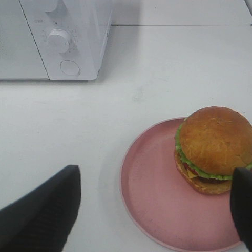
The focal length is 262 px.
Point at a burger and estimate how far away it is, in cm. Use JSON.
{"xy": [216, 148], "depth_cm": 32.2}
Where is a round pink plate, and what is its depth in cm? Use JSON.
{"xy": [153, 194], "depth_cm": 37.6}
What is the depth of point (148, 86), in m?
0.537
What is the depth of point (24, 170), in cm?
40.8
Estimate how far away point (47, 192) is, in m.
0.086
